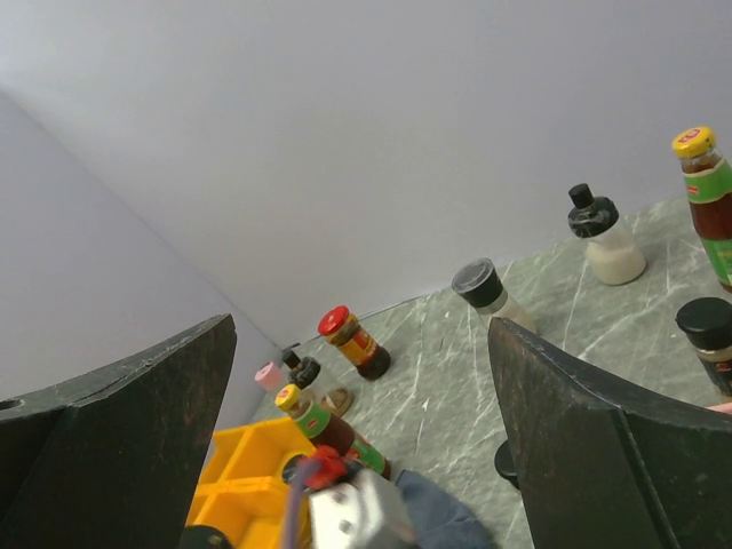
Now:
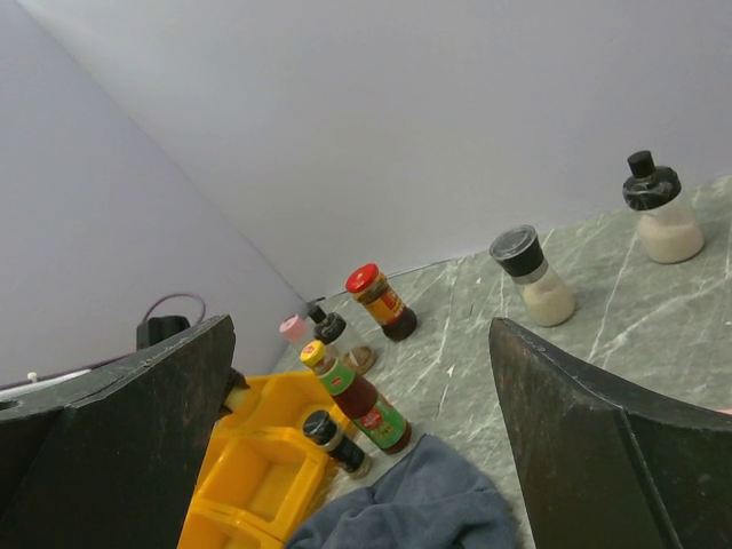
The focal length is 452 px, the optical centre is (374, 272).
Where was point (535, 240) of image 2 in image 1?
[493, 272]
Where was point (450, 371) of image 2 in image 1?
[424, 405]
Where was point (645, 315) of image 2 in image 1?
[601, 334]
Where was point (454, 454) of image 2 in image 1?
[434, 487]
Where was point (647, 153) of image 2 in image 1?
[585, 186]
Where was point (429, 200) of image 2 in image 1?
[394, 241]
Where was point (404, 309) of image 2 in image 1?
[377, 348]
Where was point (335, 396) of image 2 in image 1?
[312, 438]
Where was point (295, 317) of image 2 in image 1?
[270, 364]
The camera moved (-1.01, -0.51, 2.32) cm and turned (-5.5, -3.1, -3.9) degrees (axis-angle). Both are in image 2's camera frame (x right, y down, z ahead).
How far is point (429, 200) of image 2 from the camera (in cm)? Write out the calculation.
Match in image 1: (394, 241)
Lens distortion: small
Without the rotation = (394, 241) rotated by (5.5, 3.1, 3.9) degrees = (423, 199)
Shift in x = 423 - 429 = -6 px, too small to triangulate
Estimated depth ~ 84.5 cm
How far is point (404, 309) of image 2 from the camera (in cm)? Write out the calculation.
Match in image 1: (377, 348)
Lens distortion: small
Without the rotation = (377, 348) rotated by (5.5, 3.1, 3.9) degrees = (398, 305)
Shift in x = 398 - 404 = -6 px, too small to triangulate
Estimated depth ~ 78.3 cm
